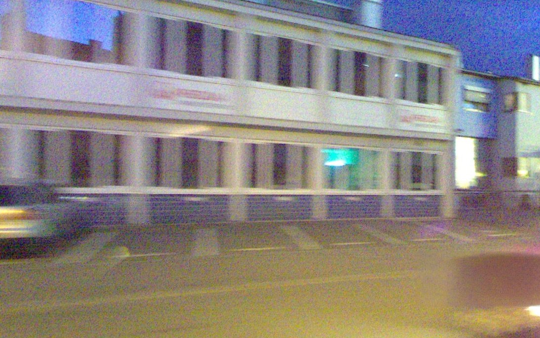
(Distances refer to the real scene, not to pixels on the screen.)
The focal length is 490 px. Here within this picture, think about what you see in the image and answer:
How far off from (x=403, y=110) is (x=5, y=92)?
12.7 m

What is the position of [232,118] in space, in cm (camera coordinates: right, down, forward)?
(-111, -148, 1544)

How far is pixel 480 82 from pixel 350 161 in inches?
640

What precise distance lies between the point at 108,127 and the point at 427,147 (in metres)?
11.8

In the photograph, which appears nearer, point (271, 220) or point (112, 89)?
point (112, 89)

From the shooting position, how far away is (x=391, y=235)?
14.0 m

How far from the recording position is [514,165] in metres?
33.9

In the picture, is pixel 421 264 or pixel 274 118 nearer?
pixel 421 264

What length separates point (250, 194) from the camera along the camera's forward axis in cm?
1603

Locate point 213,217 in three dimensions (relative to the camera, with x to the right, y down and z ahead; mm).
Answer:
(-1718, 1452, 15514)

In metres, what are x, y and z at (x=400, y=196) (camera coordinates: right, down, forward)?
(5.09, 1.03, 18.45)

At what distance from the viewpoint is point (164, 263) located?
9.44 metres

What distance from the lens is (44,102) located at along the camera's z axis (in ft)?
44.1

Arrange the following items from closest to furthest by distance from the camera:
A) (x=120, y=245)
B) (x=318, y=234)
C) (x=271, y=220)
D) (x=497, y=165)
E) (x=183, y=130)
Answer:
(x=120, y=245) < (x=318, y=234) < (x=183, y=130) < (x=271, y=220) < (x=497, y=165)

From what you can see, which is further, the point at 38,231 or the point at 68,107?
the point at 68,107

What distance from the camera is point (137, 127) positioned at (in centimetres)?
1468

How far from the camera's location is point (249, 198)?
630 inches

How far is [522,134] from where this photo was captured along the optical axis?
30802mm

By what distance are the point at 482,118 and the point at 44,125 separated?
27.1 metres

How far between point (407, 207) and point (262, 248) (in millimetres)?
9011

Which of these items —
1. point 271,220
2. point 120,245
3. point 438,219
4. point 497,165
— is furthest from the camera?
point 497,165

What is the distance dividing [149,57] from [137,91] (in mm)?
1003

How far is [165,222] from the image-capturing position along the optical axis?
1488 cm
